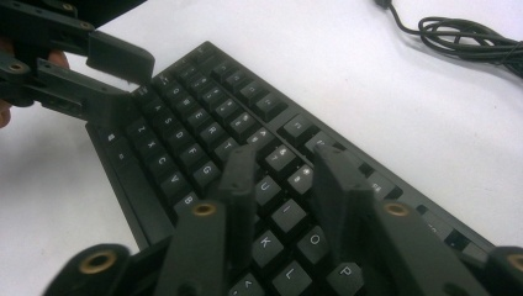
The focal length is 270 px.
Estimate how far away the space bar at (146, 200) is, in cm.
16.6
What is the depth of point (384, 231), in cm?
6.2
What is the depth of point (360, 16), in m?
0.246
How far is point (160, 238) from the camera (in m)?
0.138
